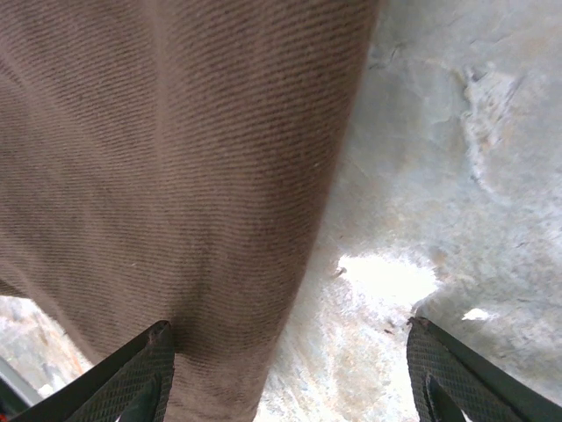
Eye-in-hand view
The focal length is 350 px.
tool-frame move to the fabric at x=172, y=129 = Left 3 centimetres / up 5 centimetres / forward 2 centimetres.
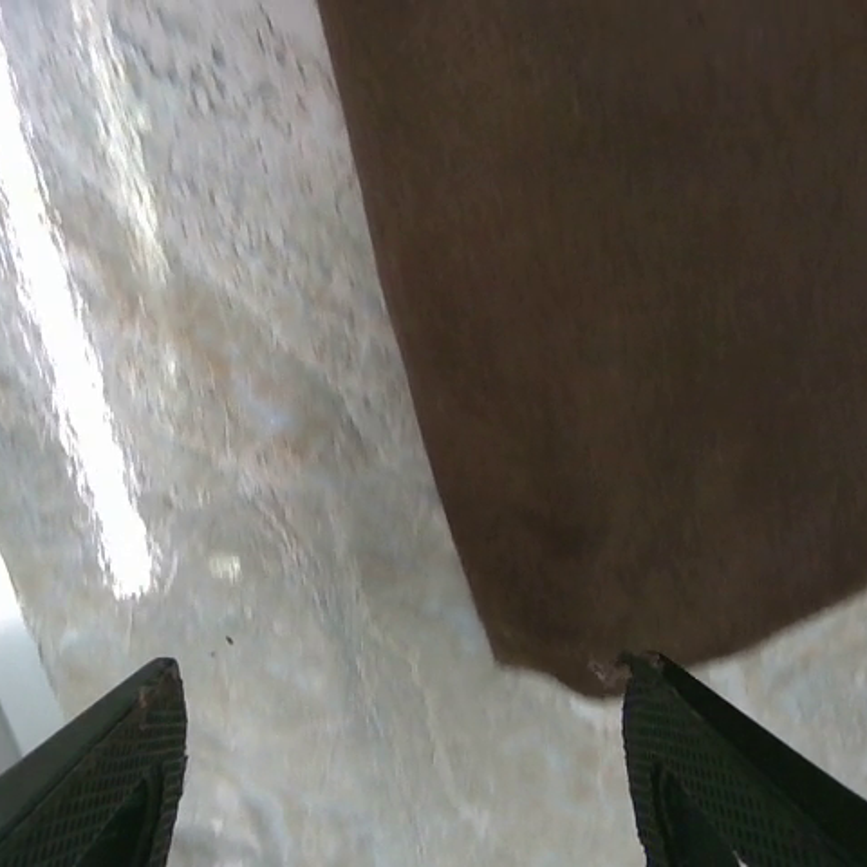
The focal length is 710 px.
tool-frame move to the fabric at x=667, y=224 = Right 4 centimetres / up 6 centimetres / forward 4 centimetres.
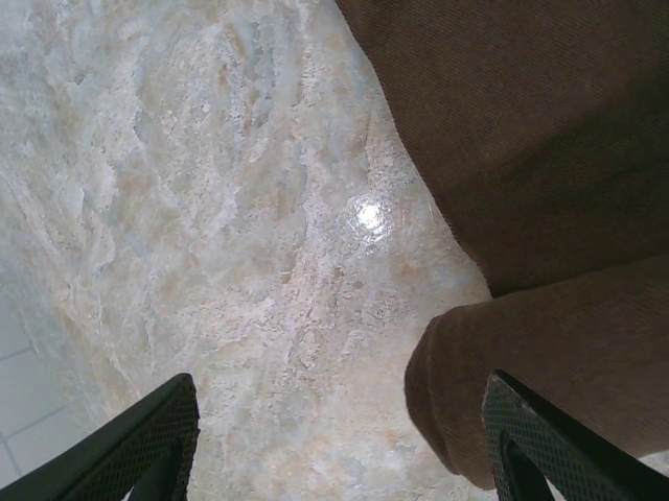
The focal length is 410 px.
tool-frame move to the fabric at x=528, y=104 = Right 8 centimetres / up 5 centimetres / forward 11 centimetres.
